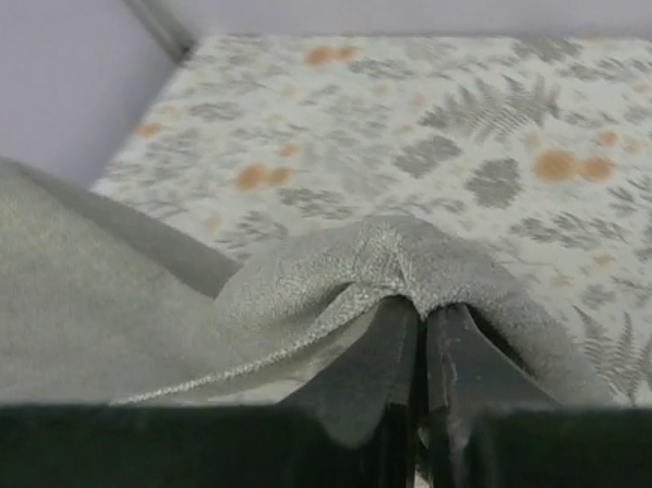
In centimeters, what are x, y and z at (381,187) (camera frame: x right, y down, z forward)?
(6.0, -6.0, 68.6)

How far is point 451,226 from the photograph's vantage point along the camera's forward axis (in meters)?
0.618

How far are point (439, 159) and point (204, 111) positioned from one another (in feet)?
1.228

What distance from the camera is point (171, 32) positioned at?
1.009 metres

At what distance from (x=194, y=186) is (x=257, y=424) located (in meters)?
0.806

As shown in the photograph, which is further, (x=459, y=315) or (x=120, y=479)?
(x=459, y=315)

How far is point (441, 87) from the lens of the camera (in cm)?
72.8

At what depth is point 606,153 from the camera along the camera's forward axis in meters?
0.582

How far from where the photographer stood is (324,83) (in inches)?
32.47

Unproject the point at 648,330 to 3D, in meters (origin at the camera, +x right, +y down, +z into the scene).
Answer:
(0.253, 0.069, 0.481)

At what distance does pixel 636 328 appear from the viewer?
1.594ft

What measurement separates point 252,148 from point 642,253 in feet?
1.570

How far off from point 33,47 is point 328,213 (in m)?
0.463

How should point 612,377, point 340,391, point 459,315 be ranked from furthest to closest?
point 612,377 > point 459,315 > point 340,391

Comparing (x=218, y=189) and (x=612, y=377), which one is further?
(x=218, y=189)

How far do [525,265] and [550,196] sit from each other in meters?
0.077

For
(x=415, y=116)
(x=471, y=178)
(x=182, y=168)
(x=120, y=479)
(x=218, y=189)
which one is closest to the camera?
(x=120, y=479)

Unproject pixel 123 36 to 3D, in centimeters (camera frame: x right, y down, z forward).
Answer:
(-28.6, -29.9, 96.8)

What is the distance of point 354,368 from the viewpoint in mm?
92

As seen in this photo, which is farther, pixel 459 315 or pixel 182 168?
pixel 182 168

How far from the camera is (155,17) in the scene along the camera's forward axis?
984 mm

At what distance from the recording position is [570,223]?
56.1cm

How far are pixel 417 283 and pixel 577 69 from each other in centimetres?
61.5
